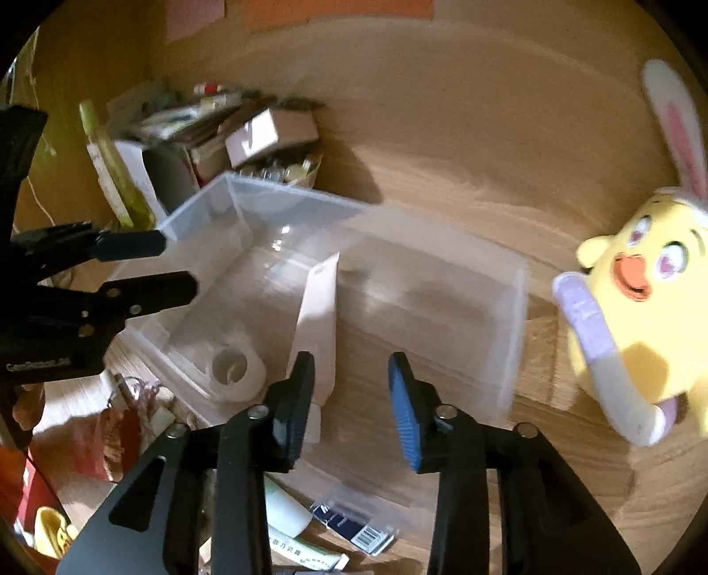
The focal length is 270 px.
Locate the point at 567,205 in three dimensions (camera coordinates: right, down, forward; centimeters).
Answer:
(20.5, -8.3, 18.6)

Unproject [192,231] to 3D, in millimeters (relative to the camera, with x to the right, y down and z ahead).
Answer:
(-137, -54, 205)

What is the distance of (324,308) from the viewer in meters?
0.204

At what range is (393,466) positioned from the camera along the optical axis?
14.6 cm

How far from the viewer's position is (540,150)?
168 mm

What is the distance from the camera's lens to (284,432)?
70 mm

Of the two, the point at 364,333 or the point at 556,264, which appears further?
the point at 556,264

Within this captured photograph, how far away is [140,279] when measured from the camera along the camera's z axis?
0.101m

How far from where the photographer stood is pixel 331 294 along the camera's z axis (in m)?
0.211

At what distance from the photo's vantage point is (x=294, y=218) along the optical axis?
21.9cm

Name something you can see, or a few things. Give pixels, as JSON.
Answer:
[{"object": "white-and-green tube", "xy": [305, 553]}]

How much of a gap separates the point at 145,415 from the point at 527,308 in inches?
13.09

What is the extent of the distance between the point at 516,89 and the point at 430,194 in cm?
14.6

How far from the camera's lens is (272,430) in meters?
0.072

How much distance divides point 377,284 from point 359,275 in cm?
1.7

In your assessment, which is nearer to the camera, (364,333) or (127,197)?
(364,333)

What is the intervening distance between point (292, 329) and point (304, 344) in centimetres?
2.8

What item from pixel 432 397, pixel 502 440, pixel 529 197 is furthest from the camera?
pixel 529 197
